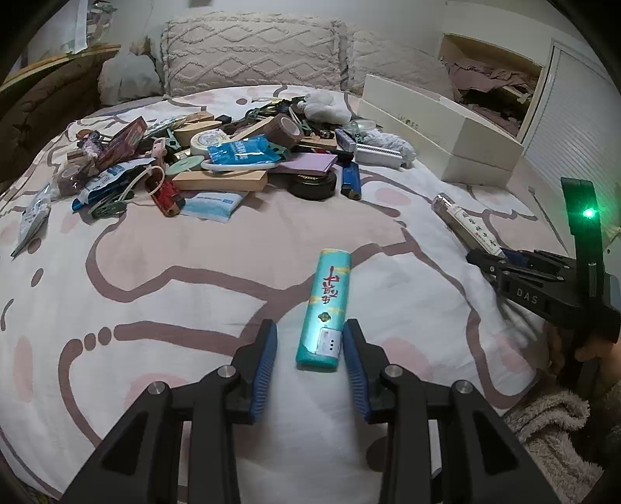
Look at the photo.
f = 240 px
Which is nearest the camera out of point (432,273) and point (363,215)?
Point (432,273).
how much further is point (363,292) than point (249,375) from the cam
About 65 millimetres.
Estimate how far from the lens point (183,134) is.
About 247 millimetres.
Judging by depth only, is point (239,229) nearer to the viewer than point (448,323)? True or false?
False.
Kindly provide the distance between point (183,134) and point (432,273).
About 325 millimetres.
